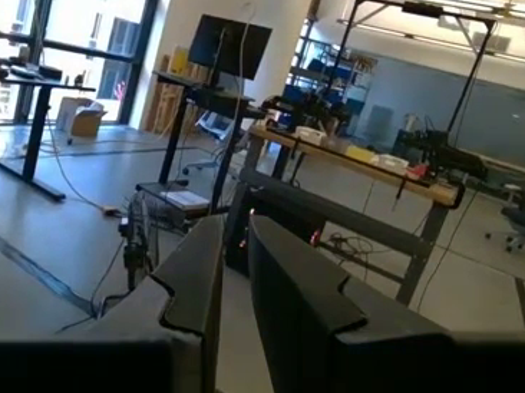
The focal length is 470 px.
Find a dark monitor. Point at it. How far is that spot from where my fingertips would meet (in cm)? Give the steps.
Where the fingertips would meet: pixel (241, 231), depth ~ 10.9 cm
Dark monitor: pixel (218, 45), depth ~ 314.1 cm
Forward = object depth - fingertip depth = 314.1 - 10.9 = 303.2 cm
Right of the fingertips ~ 13.7 cm
Down from the fingertips ~ -74.5 cm
Distance = sqrt(forward**2 + right**2 + down**2) = sqrt(303.2**2 + 13.7**2 + (-74.5)**2) = 312.5 cm
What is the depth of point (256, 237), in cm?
9.2
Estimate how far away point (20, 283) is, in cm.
209.1
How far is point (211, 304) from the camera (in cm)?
6.7
